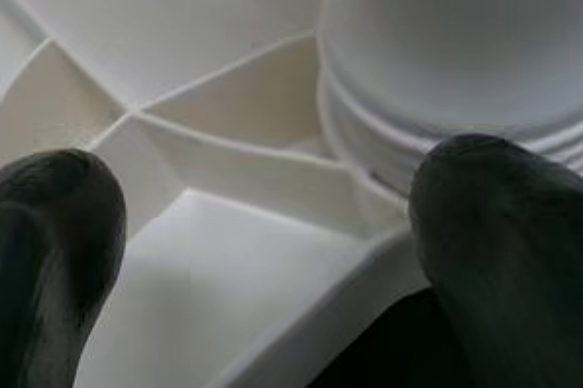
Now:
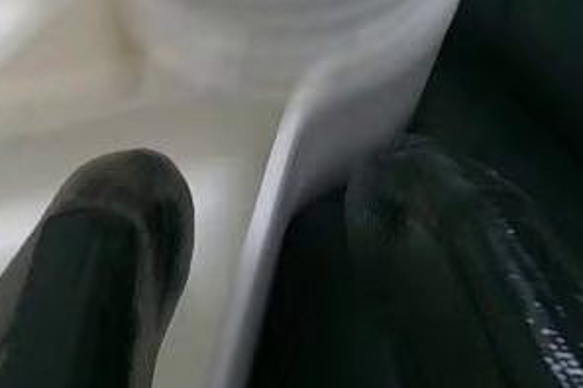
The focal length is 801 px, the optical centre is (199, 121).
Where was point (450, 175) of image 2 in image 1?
on the gripper
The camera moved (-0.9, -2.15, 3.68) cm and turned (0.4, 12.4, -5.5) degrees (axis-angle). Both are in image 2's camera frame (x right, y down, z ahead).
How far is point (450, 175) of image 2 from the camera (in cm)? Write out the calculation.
In image 1: it moves with the camera, so can't triangulate
Depth ≈ 7.9 cm
